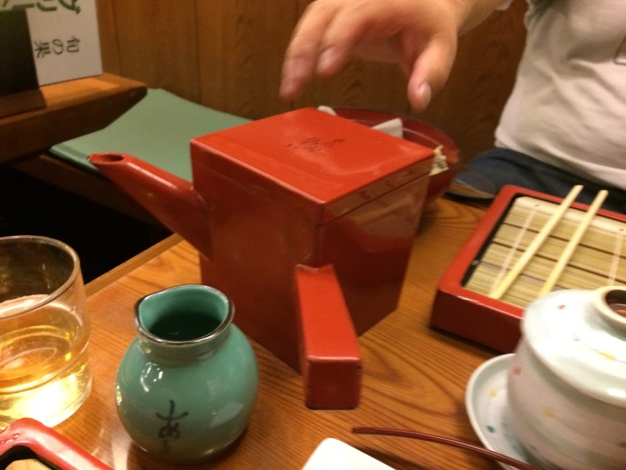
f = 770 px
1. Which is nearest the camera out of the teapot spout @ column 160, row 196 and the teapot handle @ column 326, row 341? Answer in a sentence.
Between the teapot spout @ column 160, row 196 and the teapot handle @ column 326, row 341, the lens is nearest to the teapot handle.
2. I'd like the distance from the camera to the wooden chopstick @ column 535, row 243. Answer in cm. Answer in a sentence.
The wooden chopstick @ column 535, row 243 has a depth from the camera of 58.9 centimeters.
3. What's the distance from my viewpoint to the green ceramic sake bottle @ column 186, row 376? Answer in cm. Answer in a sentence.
Seen from the camera, the green ceramic sake bottle @ column 186, row 376 lies at a depth of 41.6 centimeters.
